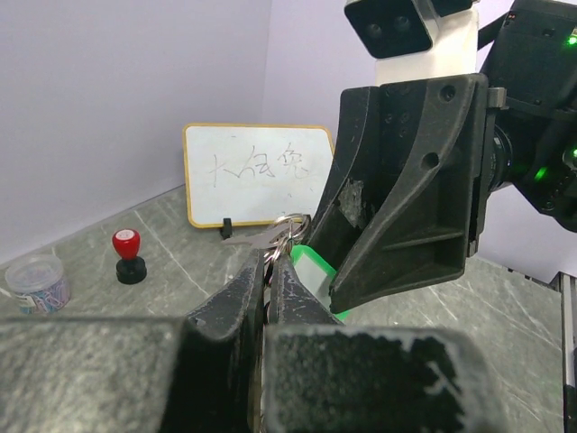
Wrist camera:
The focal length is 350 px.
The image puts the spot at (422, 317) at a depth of 517 mm.
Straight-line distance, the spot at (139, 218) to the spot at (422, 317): 505 mm.
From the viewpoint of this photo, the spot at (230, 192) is 635 mm away.
